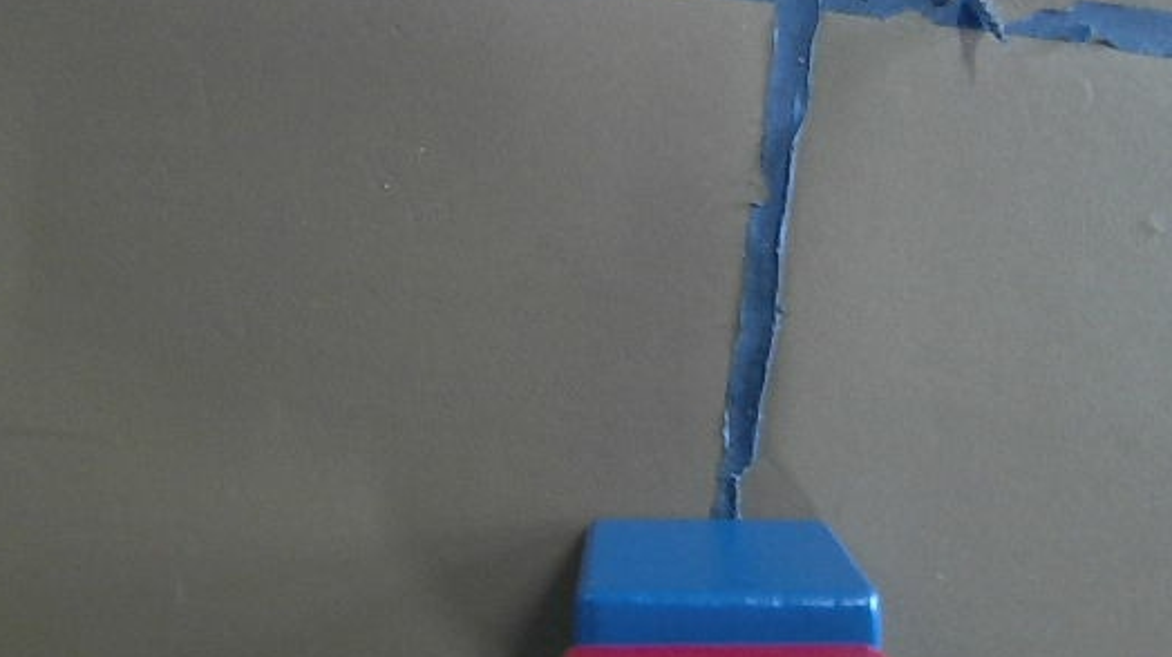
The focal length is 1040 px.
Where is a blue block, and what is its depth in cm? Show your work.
Location: (665, 579)
Opposite edges: (580, 583), (871, 583)
Apparent size = 871 - 580 = 291 px
True size ~ 4.9 cm
Depth = focal length * true size / apparent size = 1040 * 4.9 / 291 = 17.5 cm
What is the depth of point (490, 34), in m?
0.22
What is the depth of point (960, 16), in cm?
22.3
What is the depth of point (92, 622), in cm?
21.4
